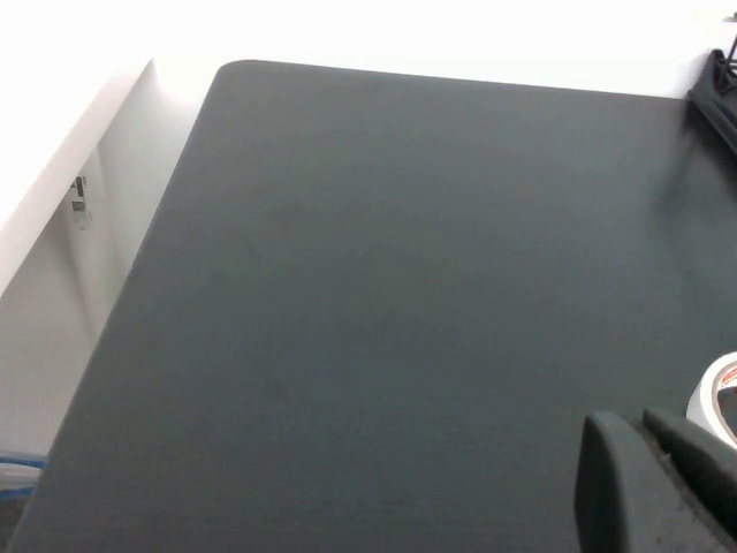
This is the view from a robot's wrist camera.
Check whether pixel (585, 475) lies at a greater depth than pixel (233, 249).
No
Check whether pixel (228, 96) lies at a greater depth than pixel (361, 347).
Yes
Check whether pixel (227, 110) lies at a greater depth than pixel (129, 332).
Yes
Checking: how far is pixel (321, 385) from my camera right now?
341mm
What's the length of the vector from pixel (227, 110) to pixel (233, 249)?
186mm
